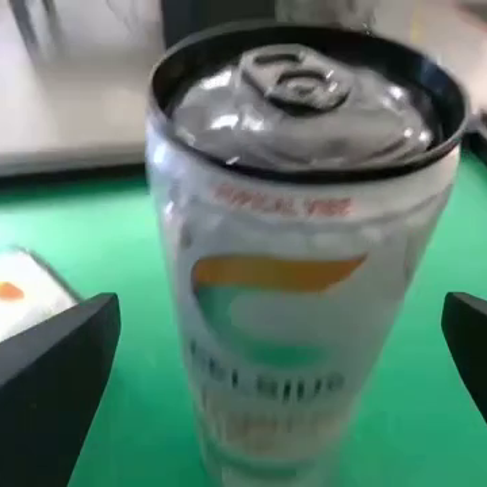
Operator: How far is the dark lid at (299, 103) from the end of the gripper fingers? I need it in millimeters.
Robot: ~52 mm
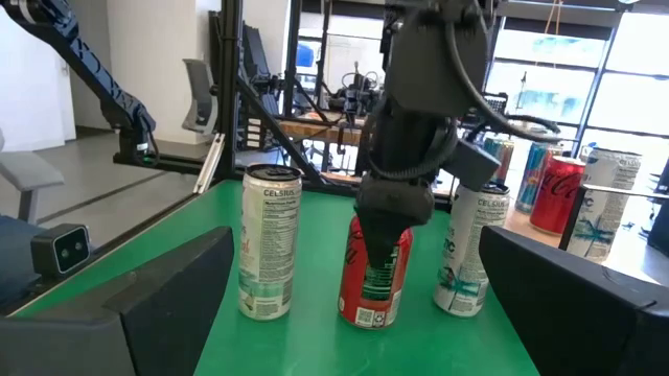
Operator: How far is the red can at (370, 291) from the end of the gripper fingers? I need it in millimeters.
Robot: ~259 mm
